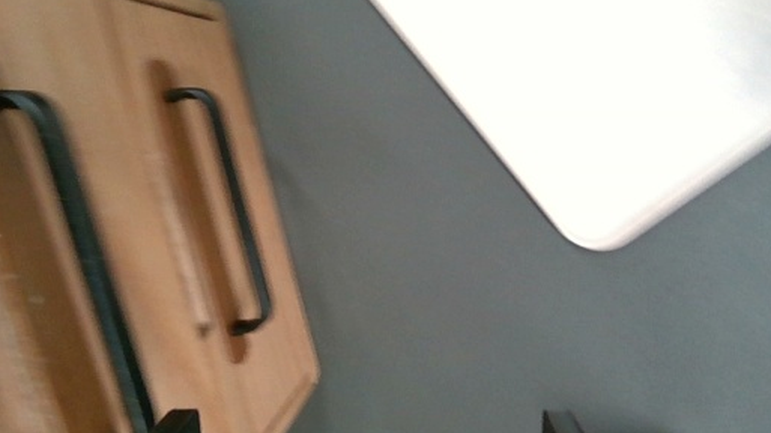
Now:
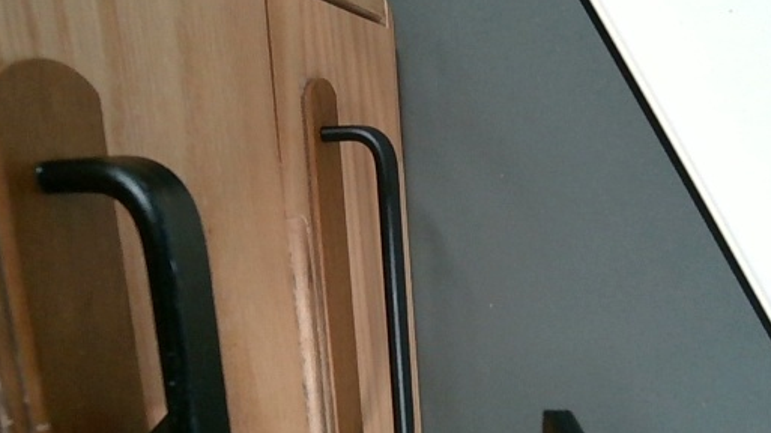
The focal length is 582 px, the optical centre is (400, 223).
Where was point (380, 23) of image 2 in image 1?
[213, 20]
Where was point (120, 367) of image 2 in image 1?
[34, 216]
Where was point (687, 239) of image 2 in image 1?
[463, 143]
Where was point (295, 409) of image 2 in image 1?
[172, 280]
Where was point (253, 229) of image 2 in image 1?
[117, 155]
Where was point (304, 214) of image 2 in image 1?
[159, 151]
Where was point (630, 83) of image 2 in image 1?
[401, 37]
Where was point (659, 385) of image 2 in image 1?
[469, 256]
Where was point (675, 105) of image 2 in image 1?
[434, 48]
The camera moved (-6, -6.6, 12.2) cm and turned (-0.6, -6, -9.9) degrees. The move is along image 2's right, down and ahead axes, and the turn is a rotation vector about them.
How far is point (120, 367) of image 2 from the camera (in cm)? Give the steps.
In image 1: (34, 216)
Lens distortion: small
Without the rotation = (34, 216) rotated by (0.6, 6, 9.9) degrees = (120, 156)
Parallax in y = 156 - 367 = -211 px
Pixels from centre = 156 - 223 = -67 px
Depth = (focal length * move down - pixels from centre * move ahead) / parallax = (582 * (-6.6) - (-67) * 12.2) / (-211) = (-3841.2 - (-817.4)) / (-211) = -3023.8 / (-211) = 14.3 cm
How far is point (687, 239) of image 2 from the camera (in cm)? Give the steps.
In image 1: (463, 143)
Lens distortion: small
Without the rotation = (463, 143) rotated by (0.6, 6, 9.9) degrees = (539, 153)
Parallax in x = 539 - 687 = -148 px
Pixels from centre = 539 - 400 = 139 px
Depth = (focal length * move right - pixels from centre * move ahead) / parallax = (582 * (-6) - 139 * 12.2) / (-148) = (-3492 - 1695.8) / (-148) = -5187.8 / (-148) = 35.1 cm
